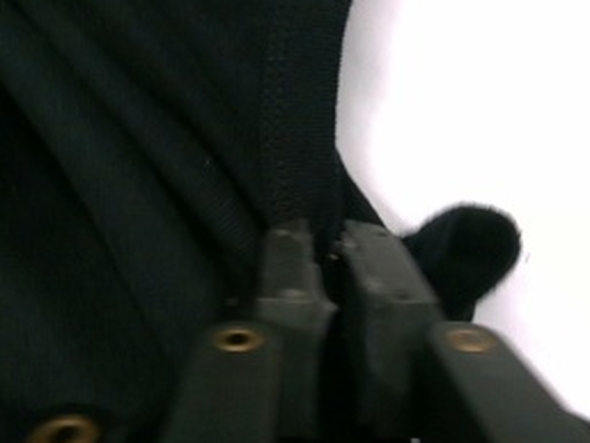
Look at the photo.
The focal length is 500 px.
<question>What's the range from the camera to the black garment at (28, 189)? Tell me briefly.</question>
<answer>Its depth is about 4.7 in.</answer>
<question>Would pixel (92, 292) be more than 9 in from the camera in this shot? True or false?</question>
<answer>False</answer>
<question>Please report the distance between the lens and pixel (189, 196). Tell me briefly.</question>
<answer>Roughly 4.4 in from the viewpoint.</answer>
